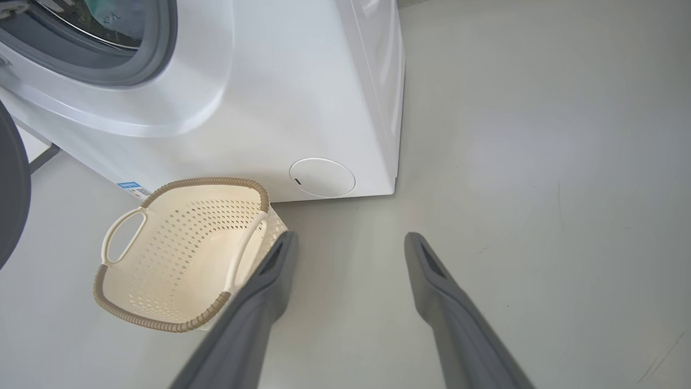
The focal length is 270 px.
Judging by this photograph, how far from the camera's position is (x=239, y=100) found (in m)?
0.321

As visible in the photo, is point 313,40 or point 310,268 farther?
point 310,268

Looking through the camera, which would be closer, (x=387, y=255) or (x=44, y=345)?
(x=387, y=255)

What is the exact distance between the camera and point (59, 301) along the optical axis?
612 mm

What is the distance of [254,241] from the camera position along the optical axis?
0.348 meters

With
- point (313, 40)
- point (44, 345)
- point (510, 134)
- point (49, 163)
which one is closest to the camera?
point (313, 40)

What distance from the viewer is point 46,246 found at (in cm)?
78.8

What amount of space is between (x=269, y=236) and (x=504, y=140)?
40.5 centimetres

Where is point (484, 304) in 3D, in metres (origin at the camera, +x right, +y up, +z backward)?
(0.166, -0.132, -0.324)

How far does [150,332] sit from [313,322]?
323 millimetres

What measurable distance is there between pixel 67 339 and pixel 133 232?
0.323m

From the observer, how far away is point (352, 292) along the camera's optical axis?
38.8 centimetres

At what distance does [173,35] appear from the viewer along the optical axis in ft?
0.926

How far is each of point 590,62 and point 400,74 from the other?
0.349 metres

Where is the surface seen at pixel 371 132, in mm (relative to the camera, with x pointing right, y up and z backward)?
(33, 77, -339)

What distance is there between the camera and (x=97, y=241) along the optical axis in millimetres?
694

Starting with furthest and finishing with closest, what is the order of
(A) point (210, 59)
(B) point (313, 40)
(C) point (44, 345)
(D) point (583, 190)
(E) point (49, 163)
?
(E) point (49, 163)
(C) point (44, 345)
(D) point (583, 190)
(A) point (210, 59)
(B) point (313, 40)

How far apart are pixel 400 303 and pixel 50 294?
87.0cm

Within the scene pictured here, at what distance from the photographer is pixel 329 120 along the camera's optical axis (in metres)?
0.328

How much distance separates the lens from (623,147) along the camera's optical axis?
0.374m

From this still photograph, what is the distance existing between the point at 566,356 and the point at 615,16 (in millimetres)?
693

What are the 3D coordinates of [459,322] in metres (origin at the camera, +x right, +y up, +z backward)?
(0.026, -0.029, -0.062)

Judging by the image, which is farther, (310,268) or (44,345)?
(44,345)
